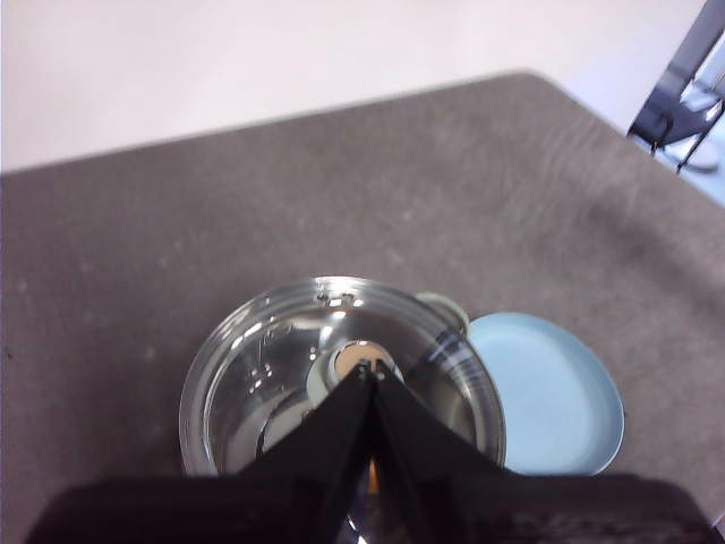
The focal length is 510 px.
The estimated depth of the lid located at (282, 374) from the camera is 45.9 cm.
In camera coordinates, point (557, 296) has a depth of 69.5 cm.
Relative to the camera, the plate located at (555, 397) sits at a depth of 58.8 cm.
How much farther point (539, 150) is than point (102, 261) from the camera: 31.3 cm.
The distance of the lid located at (282, 374) from the plate located at (555, 397) is about 32.0 cm.
Of point (649, 23) and point (639, 156), nearest the camera position is point (639, 156).
